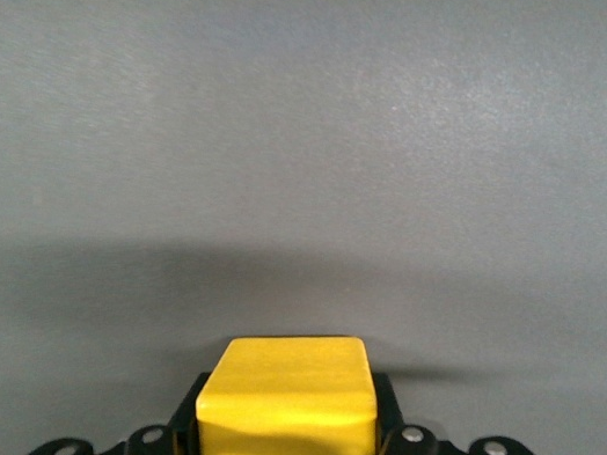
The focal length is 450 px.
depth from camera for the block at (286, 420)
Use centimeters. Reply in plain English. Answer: From the lens, the block at (286, 420) is about 11.7 cm away.
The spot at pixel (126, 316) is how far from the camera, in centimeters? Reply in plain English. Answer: The range from the camera to the spot at pixel (126, 316) is 17.4 cm.
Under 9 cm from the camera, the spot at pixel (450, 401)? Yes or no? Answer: No
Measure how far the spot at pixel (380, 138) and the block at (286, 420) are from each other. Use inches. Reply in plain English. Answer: As the crow flies, the spot at pixel (380, 138) to the block at (286, 420) is 4.1 in.
